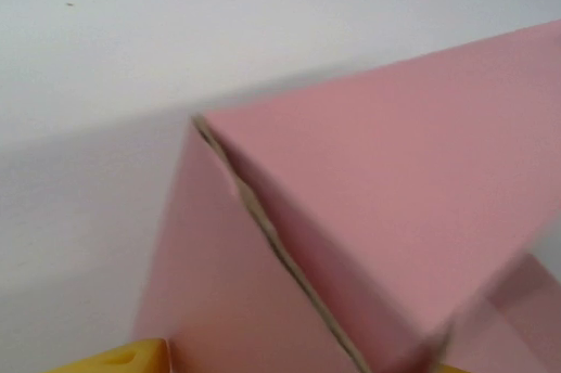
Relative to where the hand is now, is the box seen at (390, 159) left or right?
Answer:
right
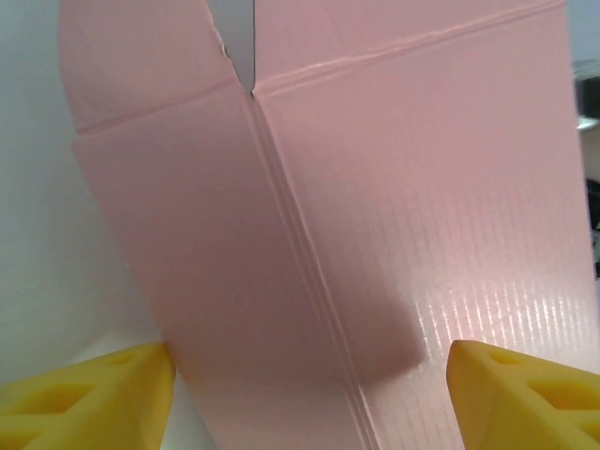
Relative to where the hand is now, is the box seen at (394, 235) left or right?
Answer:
right
